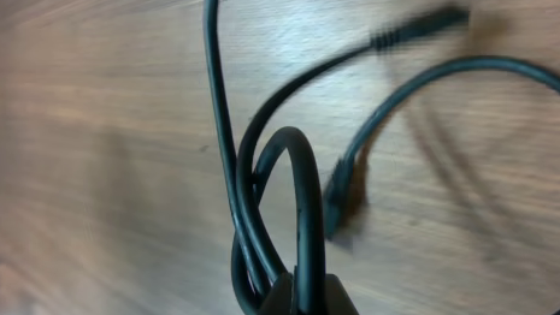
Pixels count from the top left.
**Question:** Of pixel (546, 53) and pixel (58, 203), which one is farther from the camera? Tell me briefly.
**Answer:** Seen from the camera, of pixel (58, 203) and pixel (546, 53) the further one is pixel (58, 203).

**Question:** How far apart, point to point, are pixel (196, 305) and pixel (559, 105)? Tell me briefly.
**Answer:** From pixel (196, 305) to pixel (559, 105) it is 0.270m.

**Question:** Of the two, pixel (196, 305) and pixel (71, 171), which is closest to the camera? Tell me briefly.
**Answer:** Comparing pixel (196, 305) and pixel (71, 171), the smaller distance from the camera belongs to pixel (196, 305).

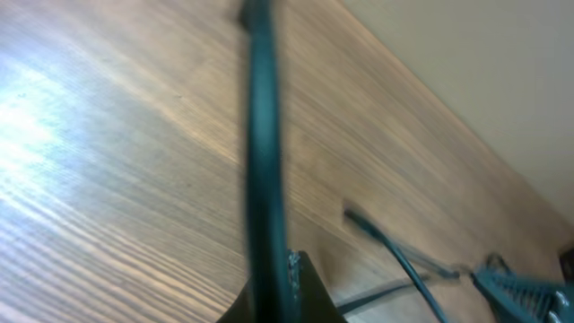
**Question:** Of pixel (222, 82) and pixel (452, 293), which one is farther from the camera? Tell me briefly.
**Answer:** Seen from the camera, of pixel (452, 293) and pixel (222, 82) the further one is pixel (452, 293).

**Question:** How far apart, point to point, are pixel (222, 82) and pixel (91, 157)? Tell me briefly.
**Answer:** From pixel (222, 82) to pixel (91, 157) it is 0.169m.

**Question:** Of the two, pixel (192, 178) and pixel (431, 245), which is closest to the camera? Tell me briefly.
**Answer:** Comparing pixel (192, 178) and pixel (431, 245), the smaller distance from the camera belongs to pixel (192, 178).

